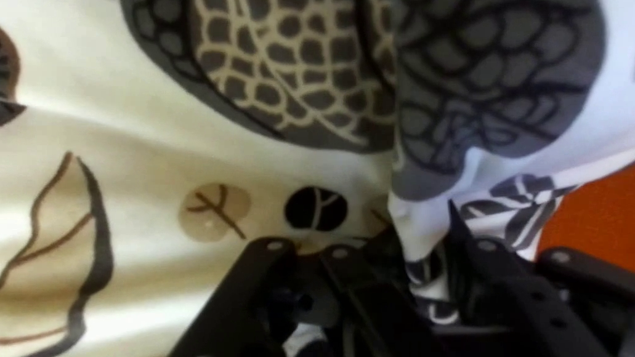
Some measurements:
The distance between the lens and the surface at <414, 255> is 124 mm.
The distance between the lens and the surface at <626, 282> is 105 mm.
The distance between the lens and the surface at <454, 332> is 86 mm.
The distance between the lens and the surface at <382, 282> is 105 mm.
